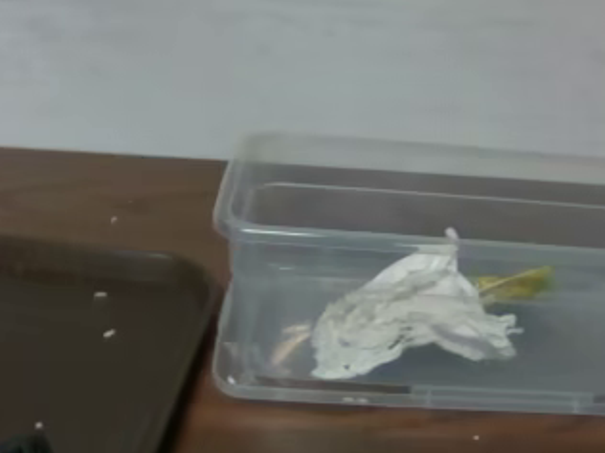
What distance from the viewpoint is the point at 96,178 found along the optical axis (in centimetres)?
56.2

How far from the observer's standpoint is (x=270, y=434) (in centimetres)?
31.2

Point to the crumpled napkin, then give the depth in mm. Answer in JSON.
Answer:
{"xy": [404, 318], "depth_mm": 324}

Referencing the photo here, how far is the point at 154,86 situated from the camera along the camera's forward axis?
581 mm

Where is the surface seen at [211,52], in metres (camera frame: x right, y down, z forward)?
(-0.078, -0.153, 0.564)

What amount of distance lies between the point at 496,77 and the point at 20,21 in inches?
16.61

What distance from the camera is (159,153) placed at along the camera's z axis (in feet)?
2.005

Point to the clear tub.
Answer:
(301, 222)

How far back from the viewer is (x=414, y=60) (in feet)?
1.815

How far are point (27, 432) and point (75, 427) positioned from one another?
22 millimetres

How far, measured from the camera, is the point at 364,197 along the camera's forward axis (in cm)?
39.1

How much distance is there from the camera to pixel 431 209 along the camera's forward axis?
1.279ft

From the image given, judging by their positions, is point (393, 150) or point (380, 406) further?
point (393, 150)

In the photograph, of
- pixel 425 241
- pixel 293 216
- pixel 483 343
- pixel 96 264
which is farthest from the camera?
pixel 96 264

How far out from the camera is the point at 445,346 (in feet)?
1.070

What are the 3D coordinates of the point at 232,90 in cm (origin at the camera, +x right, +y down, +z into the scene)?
(-6.2, -12.3, 57.8)

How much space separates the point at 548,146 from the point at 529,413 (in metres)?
0.330

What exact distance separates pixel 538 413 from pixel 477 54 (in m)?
0.338
